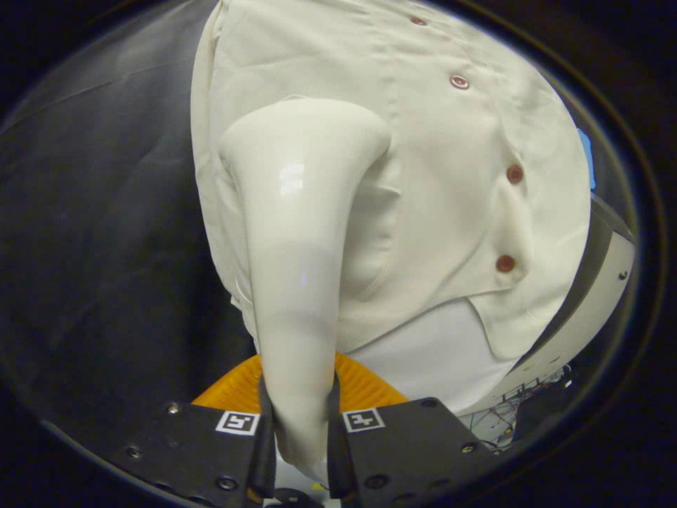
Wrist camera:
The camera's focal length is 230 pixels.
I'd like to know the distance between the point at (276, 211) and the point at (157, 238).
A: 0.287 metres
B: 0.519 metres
A: 0.287 metres
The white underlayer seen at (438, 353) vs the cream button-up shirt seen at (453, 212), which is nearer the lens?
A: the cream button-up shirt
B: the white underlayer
A: the cream button-up shirt
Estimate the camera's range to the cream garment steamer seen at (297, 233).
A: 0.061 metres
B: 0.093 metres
B: 0.093 metres
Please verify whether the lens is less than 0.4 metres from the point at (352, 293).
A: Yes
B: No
A: Yes
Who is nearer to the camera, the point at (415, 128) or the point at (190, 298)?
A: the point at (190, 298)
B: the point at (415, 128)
B: the point at (415, 128)
